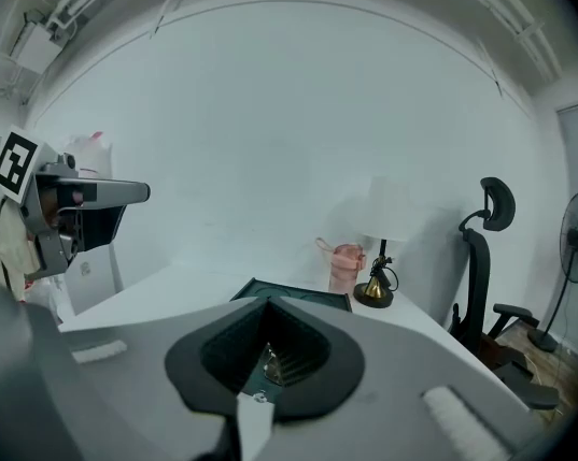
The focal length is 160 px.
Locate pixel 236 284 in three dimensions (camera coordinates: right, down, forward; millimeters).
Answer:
(-179, 189, 535)

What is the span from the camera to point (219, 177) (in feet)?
1.762

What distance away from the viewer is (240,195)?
0.550 m

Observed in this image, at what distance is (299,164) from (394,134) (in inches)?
16.18

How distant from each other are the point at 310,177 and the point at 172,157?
1.813 ft

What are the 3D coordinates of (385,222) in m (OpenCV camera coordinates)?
(0.269, -0.017, 0.425)

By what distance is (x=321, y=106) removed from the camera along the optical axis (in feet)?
1.664

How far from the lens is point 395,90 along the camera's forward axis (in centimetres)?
49.7

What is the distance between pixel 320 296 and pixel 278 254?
0.238 meters

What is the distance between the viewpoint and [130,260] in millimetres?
579

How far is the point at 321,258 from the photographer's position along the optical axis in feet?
1.954

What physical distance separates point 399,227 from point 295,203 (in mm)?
332

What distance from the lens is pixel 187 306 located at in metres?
0.376

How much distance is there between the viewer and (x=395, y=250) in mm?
603

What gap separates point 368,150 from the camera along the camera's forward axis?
1.769 feet

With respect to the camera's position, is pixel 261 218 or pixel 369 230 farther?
pixel 261 218

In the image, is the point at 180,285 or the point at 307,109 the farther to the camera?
the point at 307,109

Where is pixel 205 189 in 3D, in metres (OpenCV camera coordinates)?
(-0.311, -0.150, 0.542)

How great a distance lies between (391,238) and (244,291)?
0.403 m

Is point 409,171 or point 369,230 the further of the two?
point 409,171

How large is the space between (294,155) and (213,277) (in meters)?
0.527
